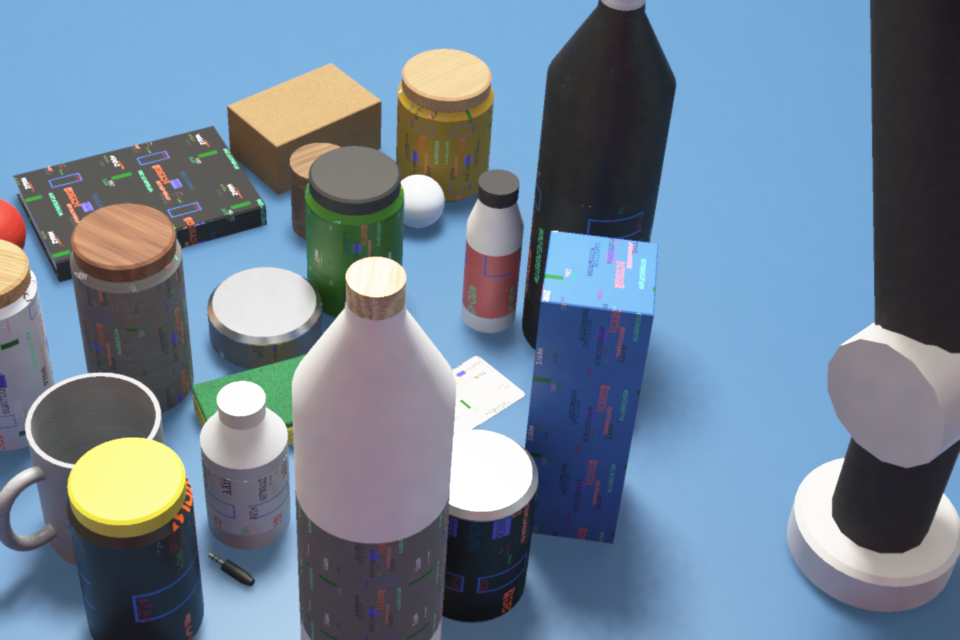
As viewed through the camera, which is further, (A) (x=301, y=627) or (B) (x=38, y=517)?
(B) (x=38, y=517)

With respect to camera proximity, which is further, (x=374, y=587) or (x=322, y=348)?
(x=374, y=587)

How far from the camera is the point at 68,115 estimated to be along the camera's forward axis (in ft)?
4.563

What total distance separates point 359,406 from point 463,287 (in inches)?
16.22

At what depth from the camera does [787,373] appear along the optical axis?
120.3cm

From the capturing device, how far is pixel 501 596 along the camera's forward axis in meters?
1.002

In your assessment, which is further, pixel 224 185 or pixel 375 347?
pixel 224 185

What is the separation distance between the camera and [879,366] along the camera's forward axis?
92.9 centimetres

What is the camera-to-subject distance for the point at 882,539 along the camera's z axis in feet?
3.360

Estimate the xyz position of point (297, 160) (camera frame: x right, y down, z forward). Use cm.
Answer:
(-14.6, -12.7, 125.7)

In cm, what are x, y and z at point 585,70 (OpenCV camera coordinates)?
(6.9, -16.4, 103.5)

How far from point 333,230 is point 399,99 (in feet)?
0.593

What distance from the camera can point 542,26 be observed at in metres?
1.540

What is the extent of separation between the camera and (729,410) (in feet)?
3.840

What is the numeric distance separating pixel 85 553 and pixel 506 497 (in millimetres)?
249

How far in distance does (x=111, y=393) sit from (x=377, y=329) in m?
0.309

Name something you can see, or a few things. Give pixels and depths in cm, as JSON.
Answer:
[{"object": "box", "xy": [588, 379], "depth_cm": 96.8}]

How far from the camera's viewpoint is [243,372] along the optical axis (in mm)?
1137
